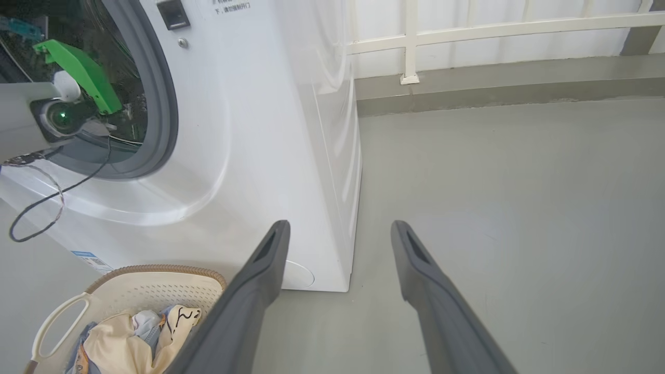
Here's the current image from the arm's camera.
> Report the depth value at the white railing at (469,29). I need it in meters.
about 0.831 m
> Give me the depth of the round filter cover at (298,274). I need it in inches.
about 16.2 in
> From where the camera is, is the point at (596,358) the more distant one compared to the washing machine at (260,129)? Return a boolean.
true
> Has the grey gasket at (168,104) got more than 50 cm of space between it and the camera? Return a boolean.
false
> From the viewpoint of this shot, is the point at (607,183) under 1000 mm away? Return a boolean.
true
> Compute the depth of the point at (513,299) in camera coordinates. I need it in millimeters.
about 401 mm
